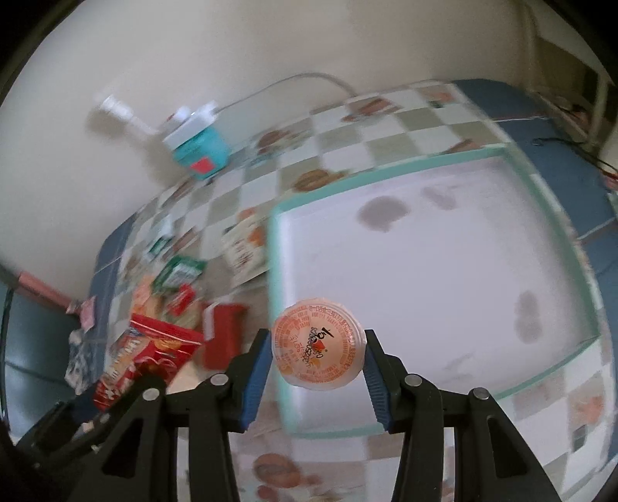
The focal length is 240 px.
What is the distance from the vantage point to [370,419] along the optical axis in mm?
166

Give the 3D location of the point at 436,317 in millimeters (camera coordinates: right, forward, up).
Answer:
(104, 179, -38)

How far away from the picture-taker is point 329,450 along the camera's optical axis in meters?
0.165

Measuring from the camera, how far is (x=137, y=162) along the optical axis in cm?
40.6

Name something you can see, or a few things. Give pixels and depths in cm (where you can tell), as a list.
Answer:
- tray (549, 201)
- orange jelly cup (319, 344): 10.9 cm

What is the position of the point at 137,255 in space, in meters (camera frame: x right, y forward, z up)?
(-0.385, 0.416, 0.037)

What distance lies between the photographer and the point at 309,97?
36.2cm

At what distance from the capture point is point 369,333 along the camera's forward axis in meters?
0.112

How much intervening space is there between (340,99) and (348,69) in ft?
0.226

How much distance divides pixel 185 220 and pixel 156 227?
6.4 cm

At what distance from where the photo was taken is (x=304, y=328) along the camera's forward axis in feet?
0.363

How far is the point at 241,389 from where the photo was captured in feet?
0.238

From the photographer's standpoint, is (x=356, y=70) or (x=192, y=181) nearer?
(x=356, y=70)

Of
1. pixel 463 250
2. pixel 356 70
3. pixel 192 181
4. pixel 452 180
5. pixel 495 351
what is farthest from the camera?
pixel 192 181

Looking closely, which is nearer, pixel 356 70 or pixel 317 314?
pixel 317 314

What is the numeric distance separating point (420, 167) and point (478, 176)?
7.7 cm

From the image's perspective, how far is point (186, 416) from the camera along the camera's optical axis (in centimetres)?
6.1

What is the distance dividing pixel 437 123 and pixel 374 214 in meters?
0.202
